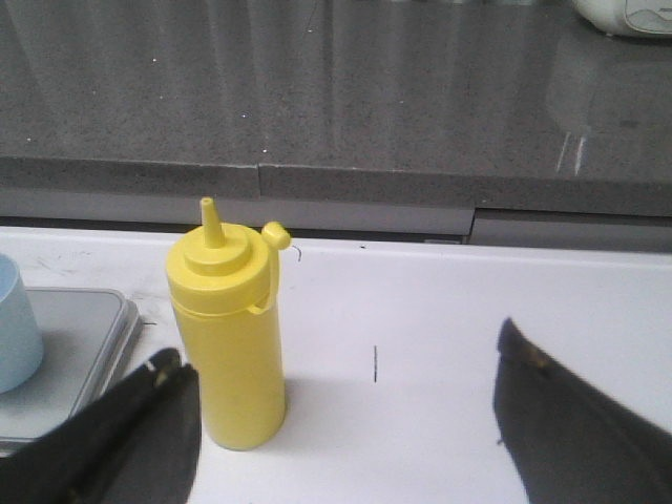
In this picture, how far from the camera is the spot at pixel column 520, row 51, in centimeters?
77.3 cm
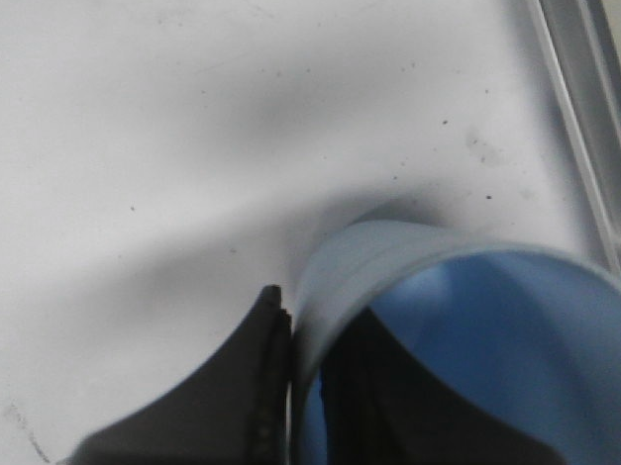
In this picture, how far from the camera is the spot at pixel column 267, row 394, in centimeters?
7.5 cm
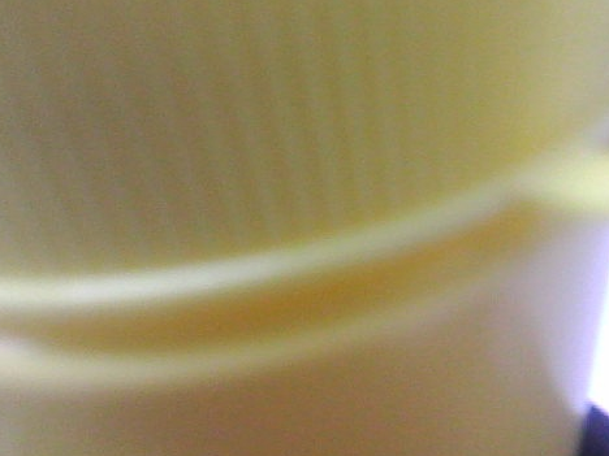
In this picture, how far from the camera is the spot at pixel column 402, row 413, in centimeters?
11.9 cm
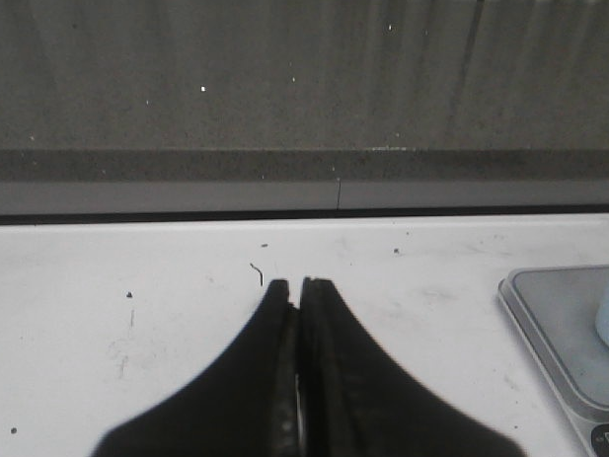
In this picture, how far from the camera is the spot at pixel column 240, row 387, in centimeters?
7.4 cm
